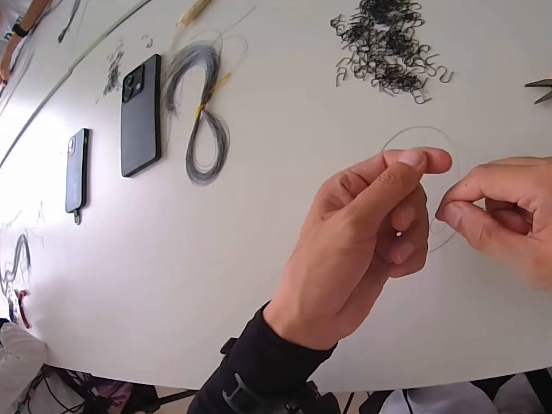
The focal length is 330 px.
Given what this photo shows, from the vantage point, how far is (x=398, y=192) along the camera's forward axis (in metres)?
0.178

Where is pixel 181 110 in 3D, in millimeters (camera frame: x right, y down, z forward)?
(-121, -120, 392)

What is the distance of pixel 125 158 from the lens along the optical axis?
0.422m

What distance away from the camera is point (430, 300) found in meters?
0.263

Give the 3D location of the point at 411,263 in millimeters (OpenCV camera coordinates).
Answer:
(86, 35, 198)

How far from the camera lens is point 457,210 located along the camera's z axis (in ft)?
0.566

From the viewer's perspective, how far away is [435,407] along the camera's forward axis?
0.358 metres

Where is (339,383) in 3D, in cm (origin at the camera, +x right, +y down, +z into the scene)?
(5.5, 16.9, 28.4)

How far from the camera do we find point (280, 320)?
192 millimetres

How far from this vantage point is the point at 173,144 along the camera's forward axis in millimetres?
395

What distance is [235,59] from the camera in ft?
2.409

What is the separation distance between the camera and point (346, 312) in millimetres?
194
